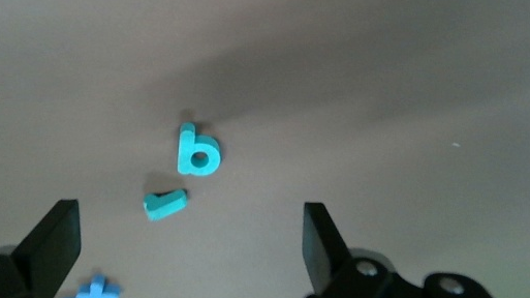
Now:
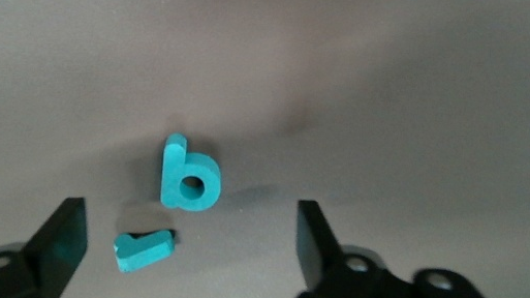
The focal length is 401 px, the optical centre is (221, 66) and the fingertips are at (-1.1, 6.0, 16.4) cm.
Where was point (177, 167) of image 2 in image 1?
[188, 146]
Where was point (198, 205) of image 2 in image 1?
[205, 171]
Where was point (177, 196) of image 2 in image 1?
[189, 166]
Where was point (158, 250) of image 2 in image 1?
[176, 204]
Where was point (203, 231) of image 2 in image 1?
[207, 189]
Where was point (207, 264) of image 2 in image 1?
[211, 212]
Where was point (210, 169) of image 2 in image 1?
[212, 146]
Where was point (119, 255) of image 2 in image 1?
[148, 208]
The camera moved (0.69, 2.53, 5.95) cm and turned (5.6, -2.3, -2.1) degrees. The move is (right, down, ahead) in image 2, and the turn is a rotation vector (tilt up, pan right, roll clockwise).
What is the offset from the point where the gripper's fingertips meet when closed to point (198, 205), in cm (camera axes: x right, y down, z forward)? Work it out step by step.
Same point in image 1: (205, 171)
Lens distortion: small
Corrected for the turn = (205, 171) rotated by (-5.6, 2.3, 2.1) degrees = (216, 214)
Parallax in x = 216 - 198 = 18 px
Pixels from centre = 216 - 221 = -5 px
Depth = (focal length * move right - pixels from centre * move ahead) / parallax = (401 * 0.69 - (-5) * 5.95) / 18 = (276.69 - (-29.75)) / 18 = 306.44 / 18 = 17.0 cm
Right of the camera = (x - centre x) * depth / focal length = (198 - 221) * 17.0 / 401 = -1.0 cm
Down from the camera = (y - centre y) * depth / focal length = (205 - 66) * 17.0 / 401 = 5.9 cm
From the fingertips = (right, down, depth) - fingertips = (-1.0, 5.9, 17.0) - (-1.1, 6.0, 16.4) = (0.1, -0.1, 0.6) cm
Between the fingers? maybe
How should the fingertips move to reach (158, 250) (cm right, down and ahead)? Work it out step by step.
Same point in image 1: (176, 204)
Lens distortion: small
Corrected for the turn = (176, 204) rotated by (-5.6, 2.3, 2.1) degrees = (185, 247)
Parallax in x = 185 - 158 = 27 px
Pixels from centre = 185 - 221 = -36 px
Depth = (focal length * move right - pixels from centre * move ahead) / parallax = (401 * 0.69 - (-36) * 5.95) / 27 = (276.69 - (-214.2)) / 27 = 490.89 / 27 = 18.2 cm
Right of the camera = (x - centre x) * depth / focal length = (158 - 221) * 18.2 / 401 = -2.9 cm
Down from the camera = (y - centre y) * depth / focal length = (250 - 66) * 18.2 / 401 = 8.4 cm
From the fingertips = (right, down, depth) - fingertips = (-2.9, 8.4, 18.2) - (-1.1, 6.0, 16.4) = (-1.8, 2.4, 1.8) cm
Between the fingers? no
